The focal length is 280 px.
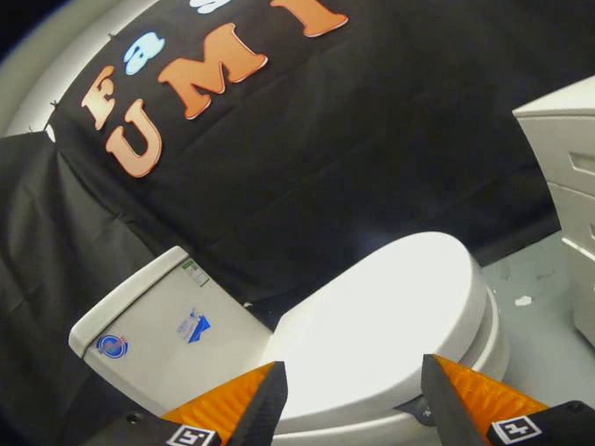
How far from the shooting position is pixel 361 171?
3.487 feet

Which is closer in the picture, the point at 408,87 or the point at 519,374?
the point at 519,374

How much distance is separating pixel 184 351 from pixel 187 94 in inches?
44.26

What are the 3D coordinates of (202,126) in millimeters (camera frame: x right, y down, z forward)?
(-428, -480, 1108)

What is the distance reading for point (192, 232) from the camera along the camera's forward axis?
1.381m

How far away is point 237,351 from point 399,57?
1182mm

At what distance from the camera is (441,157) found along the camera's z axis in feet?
3.133

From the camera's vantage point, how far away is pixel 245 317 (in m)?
0.696

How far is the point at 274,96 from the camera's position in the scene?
0.995m

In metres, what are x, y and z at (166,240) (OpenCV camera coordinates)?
(-0.728, 0.096, 1.428)

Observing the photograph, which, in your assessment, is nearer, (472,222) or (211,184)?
(472,222)

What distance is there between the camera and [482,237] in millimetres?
1056

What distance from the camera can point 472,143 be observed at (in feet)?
2.921

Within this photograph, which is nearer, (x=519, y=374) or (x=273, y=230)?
(x=519, y=374)

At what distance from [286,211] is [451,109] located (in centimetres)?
82.2

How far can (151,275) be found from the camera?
0.571 m

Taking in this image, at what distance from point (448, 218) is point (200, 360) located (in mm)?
1074

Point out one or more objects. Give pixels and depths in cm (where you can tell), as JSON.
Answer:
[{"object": "closed toilet lid", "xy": [379, 327]}, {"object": "white cistern", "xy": [159, 336], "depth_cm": 47.7}, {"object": "grey floor", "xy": [545, 336], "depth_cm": 46.9}]
